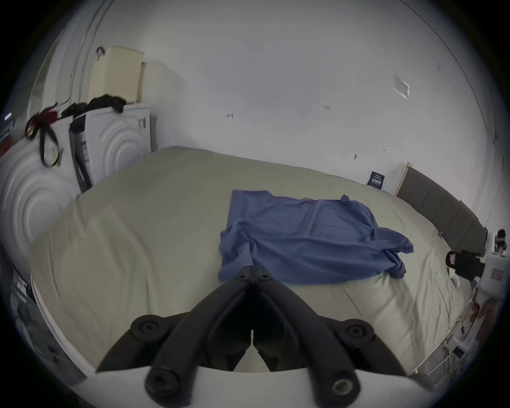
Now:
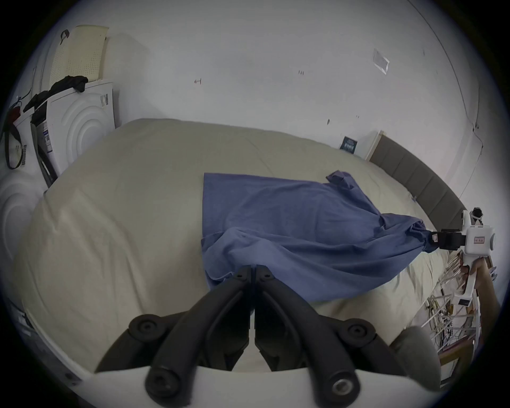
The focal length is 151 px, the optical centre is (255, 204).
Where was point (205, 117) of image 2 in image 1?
[237, 151]
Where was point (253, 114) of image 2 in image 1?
[282, 150]
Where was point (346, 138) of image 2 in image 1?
[373, 173]
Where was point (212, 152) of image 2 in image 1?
[239, 189]
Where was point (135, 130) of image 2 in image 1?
[169, 157]
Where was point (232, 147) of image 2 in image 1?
[259, 184]
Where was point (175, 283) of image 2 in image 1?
[186, 306]
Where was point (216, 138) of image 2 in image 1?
[245, 174]
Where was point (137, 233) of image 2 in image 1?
[160, 256]
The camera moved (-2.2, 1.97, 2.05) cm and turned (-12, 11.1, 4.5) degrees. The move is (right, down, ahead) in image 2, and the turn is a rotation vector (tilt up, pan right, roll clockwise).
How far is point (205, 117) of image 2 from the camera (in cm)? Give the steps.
Same point in image 1: (237, 151)
Lens distortion: too large to triangulate
Depth ≈ 86.2 cm
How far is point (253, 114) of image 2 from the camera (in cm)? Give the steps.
Same point in image 1: (282, 150)
Lens distortion: too large to triangulate
Depth ≈ 89.8 cm
